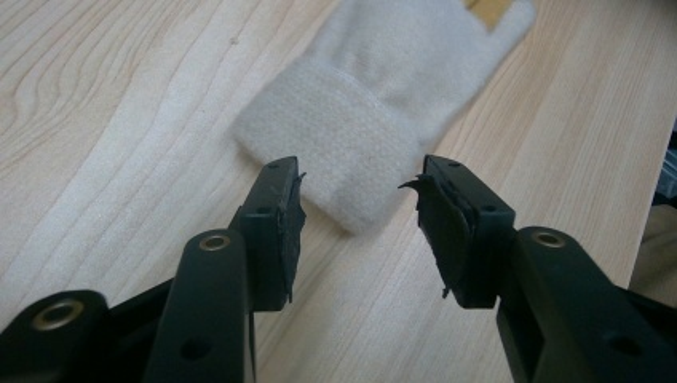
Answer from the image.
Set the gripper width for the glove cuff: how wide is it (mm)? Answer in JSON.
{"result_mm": 44}
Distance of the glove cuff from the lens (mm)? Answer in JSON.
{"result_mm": 146}
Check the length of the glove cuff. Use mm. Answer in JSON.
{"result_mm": 72}
